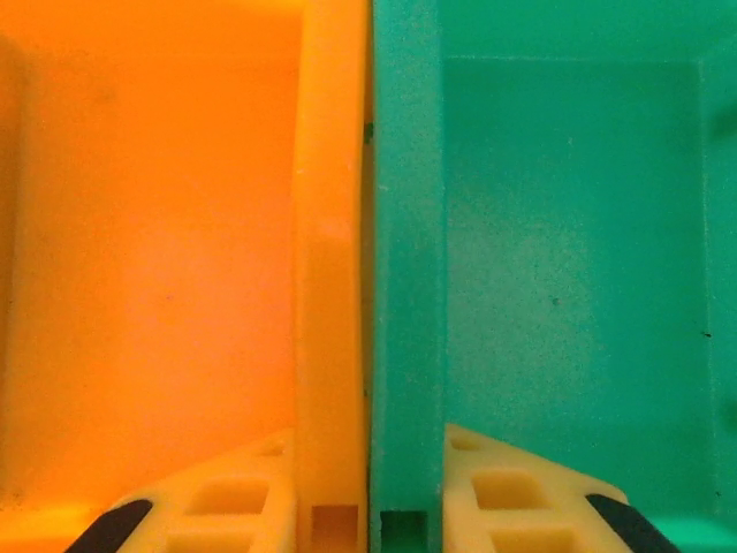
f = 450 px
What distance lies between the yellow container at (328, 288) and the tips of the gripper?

1.7 in

